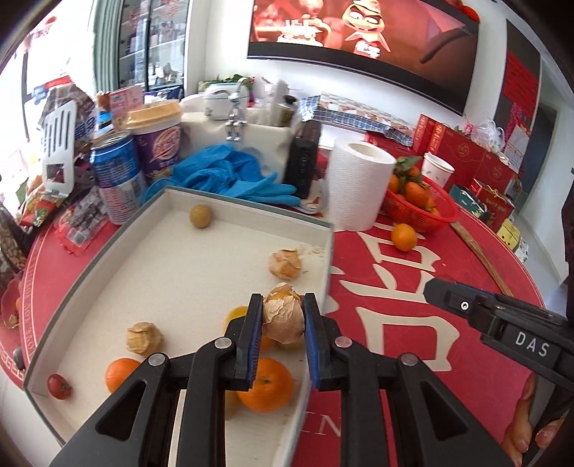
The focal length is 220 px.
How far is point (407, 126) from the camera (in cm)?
127.3
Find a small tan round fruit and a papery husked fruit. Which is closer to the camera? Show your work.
Small tan round fruit: at (200, 216), depth ≈ 23.2 cm
Papery husked fruit: at (283, 318), depth ≈ 10.1 cm
Comparison: 10.1 < 23.2
Closer to the camera: papery husked fruit
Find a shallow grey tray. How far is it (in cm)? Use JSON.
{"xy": [108, 259], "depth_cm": 17.2}
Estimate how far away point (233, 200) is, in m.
0.235
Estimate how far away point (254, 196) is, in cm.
25.8
